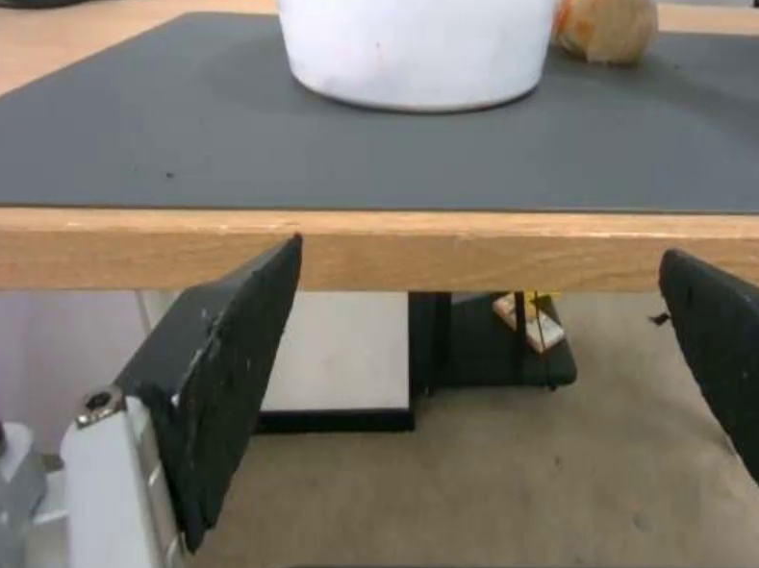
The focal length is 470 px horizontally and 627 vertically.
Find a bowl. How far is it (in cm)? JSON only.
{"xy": [415, 8], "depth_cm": 26.5}
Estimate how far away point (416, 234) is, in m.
0.210
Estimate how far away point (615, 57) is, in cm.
41.4
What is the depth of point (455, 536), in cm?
97.6
